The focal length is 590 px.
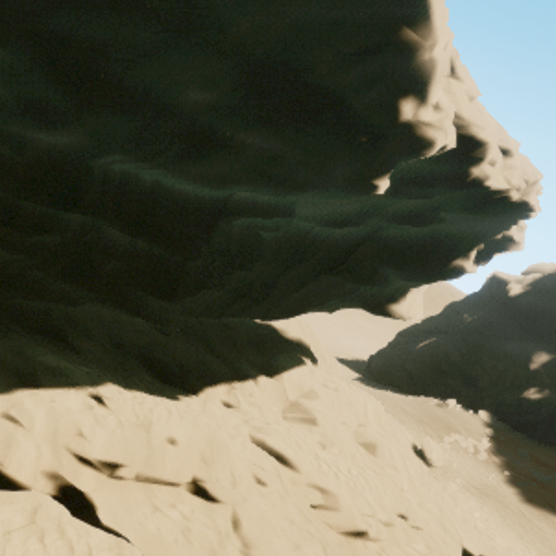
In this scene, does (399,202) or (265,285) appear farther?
(265,285)

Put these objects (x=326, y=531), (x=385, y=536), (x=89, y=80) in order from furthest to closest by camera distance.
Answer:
(x=385, y=536) → (x=326, y=531) → (x=89, y=80)

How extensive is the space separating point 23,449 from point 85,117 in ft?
16.2

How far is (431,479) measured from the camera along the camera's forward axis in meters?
34.3

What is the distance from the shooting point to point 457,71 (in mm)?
11812

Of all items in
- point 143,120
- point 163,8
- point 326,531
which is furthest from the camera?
point 326,531

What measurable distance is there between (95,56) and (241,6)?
174cm

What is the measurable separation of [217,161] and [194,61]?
245cm

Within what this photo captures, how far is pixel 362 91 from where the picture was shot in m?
7.75

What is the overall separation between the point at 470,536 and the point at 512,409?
34609mm

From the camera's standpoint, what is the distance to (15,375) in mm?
11249

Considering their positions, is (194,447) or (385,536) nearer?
(194,447)

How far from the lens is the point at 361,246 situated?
1714 cm

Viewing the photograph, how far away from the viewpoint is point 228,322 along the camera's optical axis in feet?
68.3

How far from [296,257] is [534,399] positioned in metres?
34.7

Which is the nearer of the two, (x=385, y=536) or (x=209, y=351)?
(x=385, y=536)

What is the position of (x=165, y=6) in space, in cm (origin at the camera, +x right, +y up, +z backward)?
(-111, 273, -586)

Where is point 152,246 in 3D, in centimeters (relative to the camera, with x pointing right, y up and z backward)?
(-247, 66, -1196)

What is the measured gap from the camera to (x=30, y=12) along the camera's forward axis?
232 inches

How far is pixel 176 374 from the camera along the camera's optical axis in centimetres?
1629

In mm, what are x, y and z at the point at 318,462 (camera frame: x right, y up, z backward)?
(974, -4186, -13730)

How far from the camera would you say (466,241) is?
703 inches

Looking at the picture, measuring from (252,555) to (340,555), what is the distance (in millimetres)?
2035
